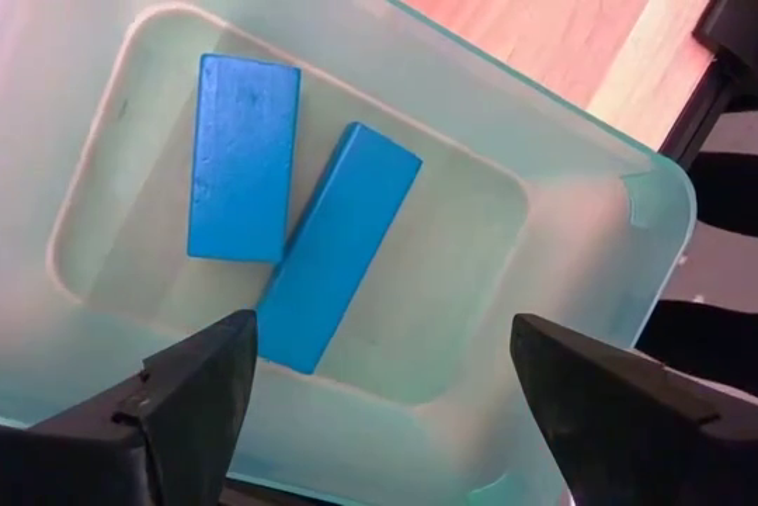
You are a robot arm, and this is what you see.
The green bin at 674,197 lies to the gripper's right.
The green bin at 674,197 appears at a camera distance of 14cm.
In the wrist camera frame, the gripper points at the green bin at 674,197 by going up.
